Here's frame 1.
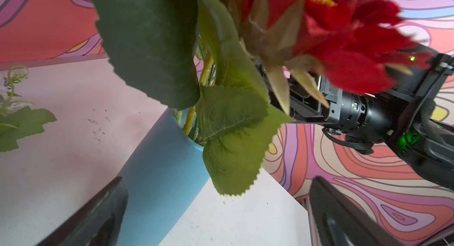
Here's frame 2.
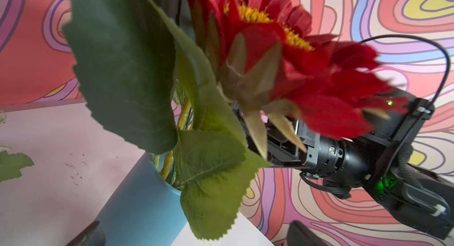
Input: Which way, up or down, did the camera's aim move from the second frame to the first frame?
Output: Down
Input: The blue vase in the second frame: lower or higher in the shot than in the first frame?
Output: Lower
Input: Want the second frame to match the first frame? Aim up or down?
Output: Down
